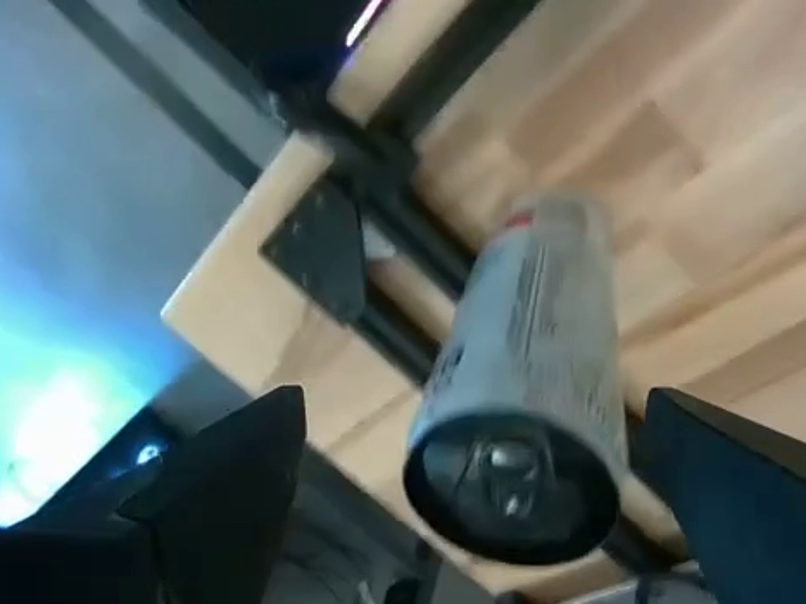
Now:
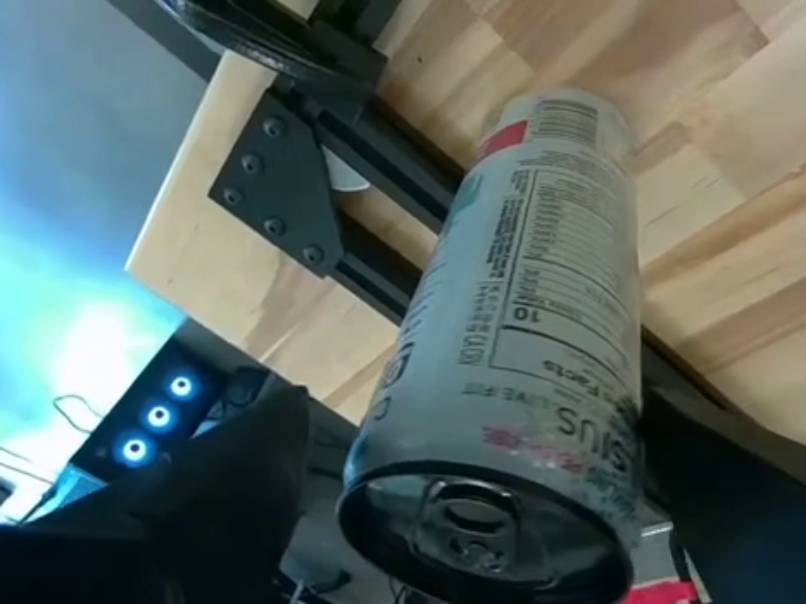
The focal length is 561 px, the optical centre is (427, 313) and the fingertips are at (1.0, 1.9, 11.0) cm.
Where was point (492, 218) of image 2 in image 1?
[515, 269]
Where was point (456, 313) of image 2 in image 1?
[497, 324]
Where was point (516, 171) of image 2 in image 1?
[531, 241]
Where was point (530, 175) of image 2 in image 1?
[542, 243]
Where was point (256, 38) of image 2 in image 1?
[322, 132]
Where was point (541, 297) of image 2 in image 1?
[555, 321]
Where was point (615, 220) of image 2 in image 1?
[602, 280]
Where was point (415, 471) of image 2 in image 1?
[467, 428]
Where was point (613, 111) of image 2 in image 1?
[593, 208]
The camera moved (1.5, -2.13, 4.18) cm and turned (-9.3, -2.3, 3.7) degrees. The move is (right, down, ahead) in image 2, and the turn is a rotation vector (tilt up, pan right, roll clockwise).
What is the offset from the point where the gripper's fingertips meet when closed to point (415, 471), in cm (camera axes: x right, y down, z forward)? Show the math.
Match in image 1: (467, 428)
Lens distortion: small
Without the rotation = (467, 428) rotated by (9.3, 2.3, -3.7) degrees = (493, 332)
Disparity in y = 332 - 471 = -139 px
Pixels from centre = 332 - 313 = 19 px
Depth = (focal length * move down - pixels from centre * move ahead) / disparity = (561 * (-2.13) - 19 * 4.18) / (-139) = (-1194.93 - 79.42) / (-139) = -1274.35 / (-139) = 9.2 cm
Right of the camera = (x - centre x) * depth / focal length = (415 - 427) * 9.2 / 561 = -0.2 cm
Down from the camera = (y - centre y) * depth / focal length = (471 - 313) * 9.2 / 561 = 2.6 cm
Offset = (right, down, depth) - fingertips = (-0.2, 2.6, 9.2) - (1.0, 1.9, 11.0) = (-1.2, 0.7, -1.8) cm
If I closed now, would that point be between the fingertips? yes
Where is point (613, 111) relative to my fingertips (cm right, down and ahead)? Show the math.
Match in image 1: (593, 208)
Lens distortion: small
Without the rotation = (593, 208) rotated by (9.3, 2.3, -3.7) degrees = (616, 96)
Disparity in y = 96 - 111 = -15 px
Pixels from centre = 96 - 313 = -217 px
Depth = (focal length * move down - pixels from centre * move ahead) / disparity = (561 * (-2.13) - (-217) * 4.18) / (-15) = (-1194.93 - (-907.06)) / (-15) = -287.87 / (-15) = 19.2 cm
Right of the camera = (x - centre x) * depth / focal length = (613 - 427) * 19.2 / 561 = 6.4 cm
Down from the camera = (y - centre y) * depth / focal length = (111 - 313) * 19.2 / 561 = -6.9 cm
Offset = (right, down, depth) - fingertips = (6.4, -6.9, 19.2) - (1.0, 1.9, 11.0) = (5.4, -8.8, 8.2) cm
If I closed now, would that point be between the fingertips? no
